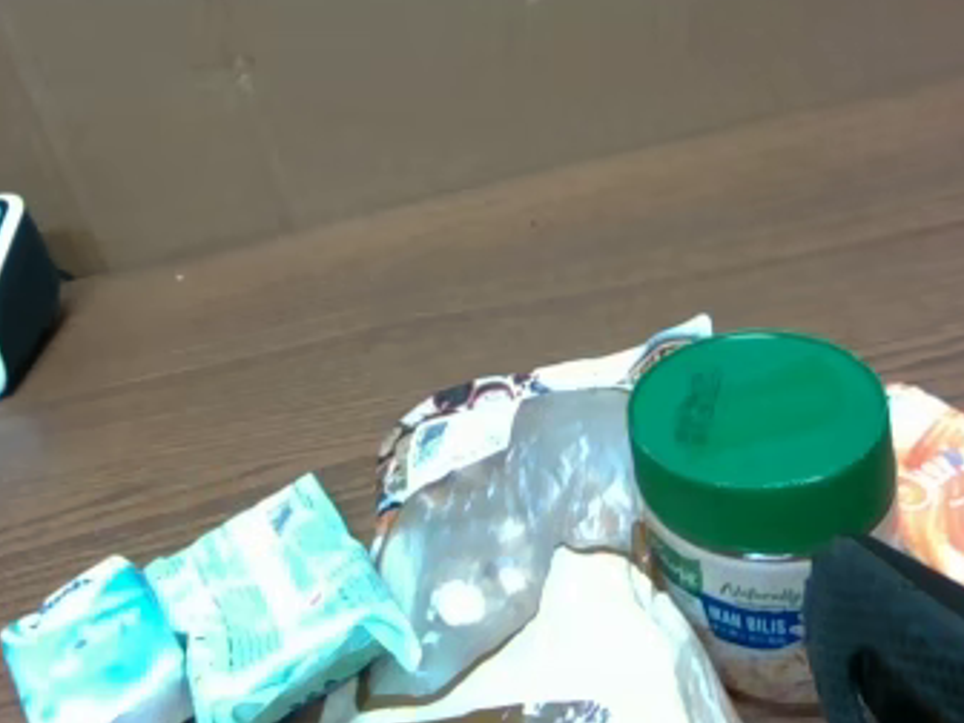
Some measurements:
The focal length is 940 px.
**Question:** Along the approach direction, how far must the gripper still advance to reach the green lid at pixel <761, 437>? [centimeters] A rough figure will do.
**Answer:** 12 cm

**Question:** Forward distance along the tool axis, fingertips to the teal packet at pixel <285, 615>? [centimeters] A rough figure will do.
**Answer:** 16 cm

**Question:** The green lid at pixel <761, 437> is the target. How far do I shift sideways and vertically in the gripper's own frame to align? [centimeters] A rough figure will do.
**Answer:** 10 cm right, then 7 cm down

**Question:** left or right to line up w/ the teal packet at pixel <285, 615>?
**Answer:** Left

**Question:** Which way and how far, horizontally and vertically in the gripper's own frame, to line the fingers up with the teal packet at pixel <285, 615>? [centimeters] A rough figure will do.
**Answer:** 3 cm left, then 17 cm down

